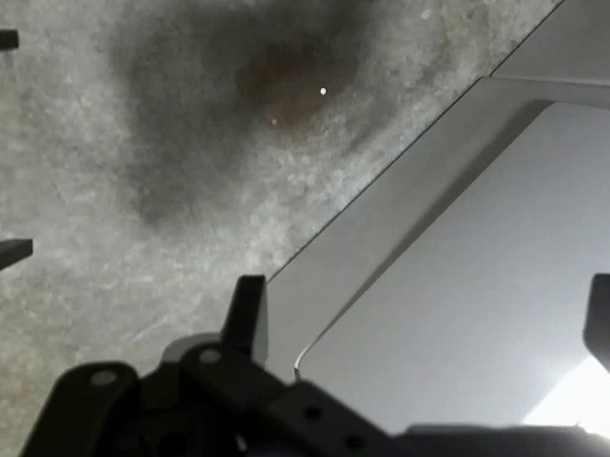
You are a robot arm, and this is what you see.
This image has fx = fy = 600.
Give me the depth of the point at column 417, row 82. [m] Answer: The estimated depth of the point at column 417, row 82 from the camera is 1.288 m.
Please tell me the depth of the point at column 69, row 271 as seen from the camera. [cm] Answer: In this image, the depth of the point at column 69, row 271 is roughly 127.6 cm.
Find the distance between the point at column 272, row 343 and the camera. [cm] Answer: The camera sees the point at column 272, row 343 at a depth of 109.9 cm.
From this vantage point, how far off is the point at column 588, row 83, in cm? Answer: Looking through the camera, the point at column 588, row 83 is about 92.0 cm away.
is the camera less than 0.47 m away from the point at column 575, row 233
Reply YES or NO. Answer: NO
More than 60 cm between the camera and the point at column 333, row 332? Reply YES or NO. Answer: YES
